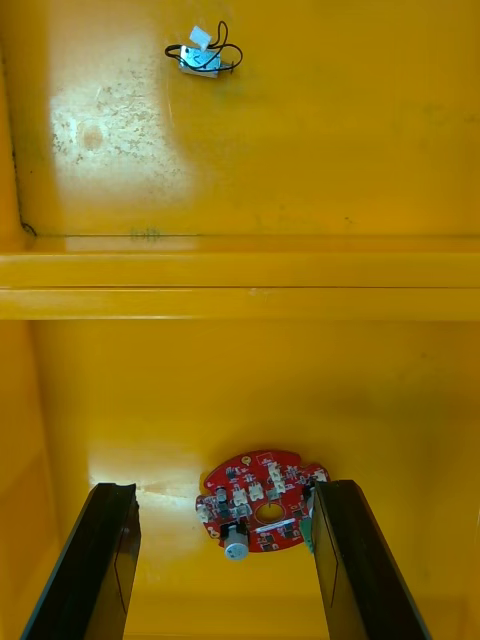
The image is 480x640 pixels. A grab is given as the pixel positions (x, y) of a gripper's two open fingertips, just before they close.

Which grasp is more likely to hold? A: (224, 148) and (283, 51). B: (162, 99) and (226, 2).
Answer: B

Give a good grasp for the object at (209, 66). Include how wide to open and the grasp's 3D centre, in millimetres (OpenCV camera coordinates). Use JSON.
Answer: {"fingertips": [[178, 92], [228, 32]], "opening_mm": 40, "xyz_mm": [-14, -132, 207]}

